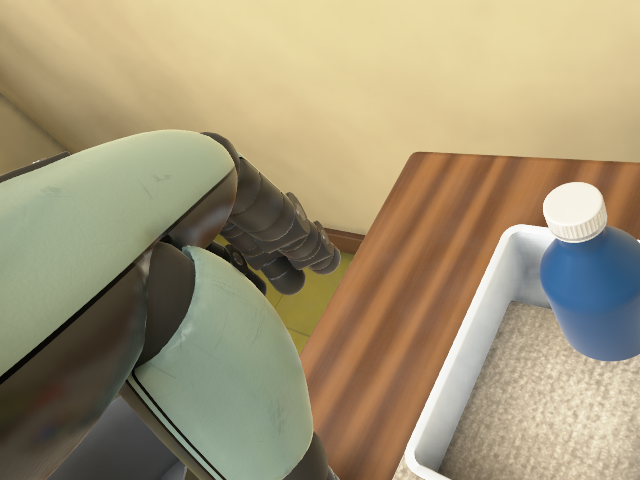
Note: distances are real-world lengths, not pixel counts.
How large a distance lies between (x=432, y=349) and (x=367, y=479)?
121mm

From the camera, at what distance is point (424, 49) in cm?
81.8

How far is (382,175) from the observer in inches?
47.08

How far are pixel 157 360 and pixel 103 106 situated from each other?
1.775 metres

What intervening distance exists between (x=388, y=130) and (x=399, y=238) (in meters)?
0.510

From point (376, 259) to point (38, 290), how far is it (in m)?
0.520

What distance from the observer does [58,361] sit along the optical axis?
6.4cm

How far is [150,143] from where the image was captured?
0.358ft

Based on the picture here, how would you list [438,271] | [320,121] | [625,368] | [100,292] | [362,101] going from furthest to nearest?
[320,121], [362,101], [438,271], [625,368], [100,292]

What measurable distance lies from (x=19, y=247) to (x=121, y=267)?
0.046 feet

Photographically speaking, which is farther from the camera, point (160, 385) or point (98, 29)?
point (98, 29)

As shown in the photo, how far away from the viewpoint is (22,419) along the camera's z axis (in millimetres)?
60

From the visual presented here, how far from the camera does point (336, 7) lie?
835 mm

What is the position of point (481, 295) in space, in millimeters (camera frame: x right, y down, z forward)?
(124, 43, 419)

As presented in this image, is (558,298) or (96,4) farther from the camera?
(96,4)

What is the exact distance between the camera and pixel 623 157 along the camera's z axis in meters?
0.804

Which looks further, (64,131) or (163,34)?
(64,131)

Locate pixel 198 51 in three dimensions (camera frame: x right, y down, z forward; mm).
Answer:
(-253, -393, 1140)

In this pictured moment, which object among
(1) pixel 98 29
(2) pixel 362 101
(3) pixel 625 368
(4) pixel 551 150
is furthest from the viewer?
(1) pixel 98 29

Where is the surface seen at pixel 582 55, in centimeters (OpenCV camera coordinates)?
(33.2, -23.4, 69.2)

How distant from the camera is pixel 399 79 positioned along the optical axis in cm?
90.3

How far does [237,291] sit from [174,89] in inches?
53.19

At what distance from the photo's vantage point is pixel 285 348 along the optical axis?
0.099 metres
